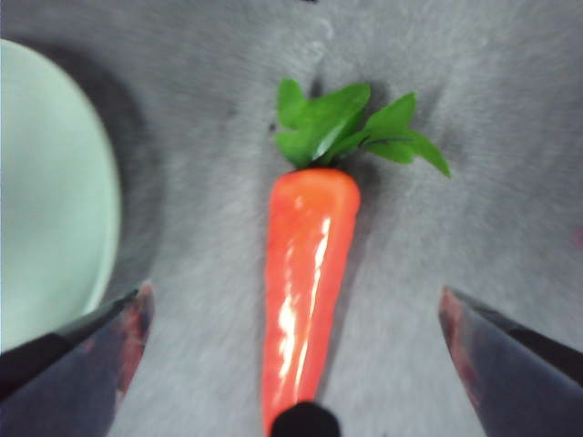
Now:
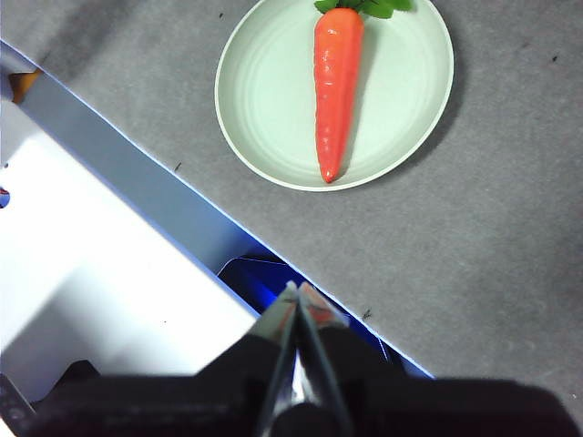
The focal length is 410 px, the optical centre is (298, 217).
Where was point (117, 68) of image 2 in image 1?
out of view
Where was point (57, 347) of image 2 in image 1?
out of view
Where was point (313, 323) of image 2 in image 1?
on the gripper
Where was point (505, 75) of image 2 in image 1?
[212, 167]
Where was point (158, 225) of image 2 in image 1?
out of view
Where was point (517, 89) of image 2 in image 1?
[232, 186]
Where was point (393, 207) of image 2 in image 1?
hidden
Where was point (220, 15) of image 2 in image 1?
out of view
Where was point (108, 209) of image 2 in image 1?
out of view
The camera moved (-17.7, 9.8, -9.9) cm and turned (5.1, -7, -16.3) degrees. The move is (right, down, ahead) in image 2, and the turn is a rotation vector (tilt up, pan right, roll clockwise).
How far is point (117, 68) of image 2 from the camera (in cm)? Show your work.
Match in image 1: out of view, so can't triangulate
Depth by eye ≈ 42.8 cm
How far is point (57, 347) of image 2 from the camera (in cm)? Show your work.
Match in image 1: out of view, so can't triangulate
Depth by eye ≈ 39.7 cm
